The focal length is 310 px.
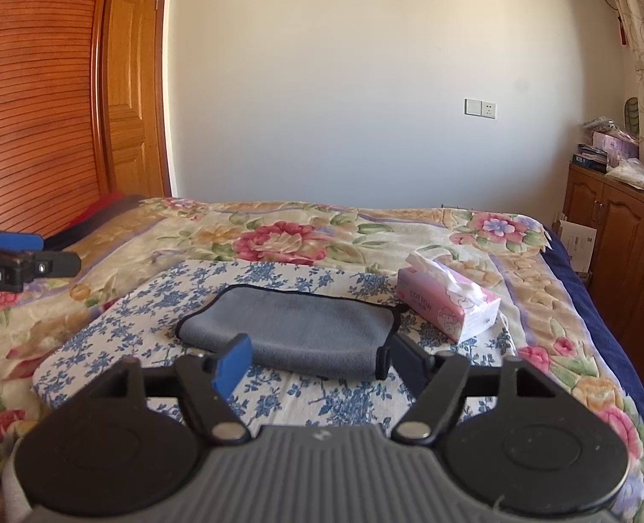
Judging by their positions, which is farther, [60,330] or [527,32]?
[527,32]

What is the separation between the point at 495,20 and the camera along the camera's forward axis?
109.3 centimetres

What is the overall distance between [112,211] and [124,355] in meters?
0.731

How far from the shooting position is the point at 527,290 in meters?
0.561

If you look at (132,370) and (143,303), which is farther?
(143,303)

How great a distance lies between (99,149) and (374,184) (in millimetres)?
1351

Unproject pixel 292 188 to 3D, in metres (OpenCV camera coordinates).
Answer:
(-0.170, -0.428, 1.809)

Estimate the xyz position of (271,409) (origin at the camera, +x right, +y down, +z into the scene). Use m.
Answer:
(-0.056, 0.162, 0.314)

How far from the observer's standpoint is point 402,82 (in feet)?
4.605

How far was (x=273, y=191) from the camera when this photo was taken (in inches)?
72.86

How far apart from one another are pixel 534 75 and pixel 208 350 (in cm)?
186.2

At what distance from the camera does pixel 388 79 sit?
4.639ft

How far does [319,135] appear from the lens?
5.372 feet

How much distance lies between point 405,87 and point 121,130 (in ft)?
5.234

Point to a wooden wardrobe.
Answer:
[46,114]

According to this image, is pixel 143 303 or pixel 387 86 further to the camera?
pixel 387 86

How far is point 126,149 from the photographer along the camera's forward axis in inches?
59.17

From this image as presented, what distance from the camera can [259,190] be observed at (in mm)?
1867
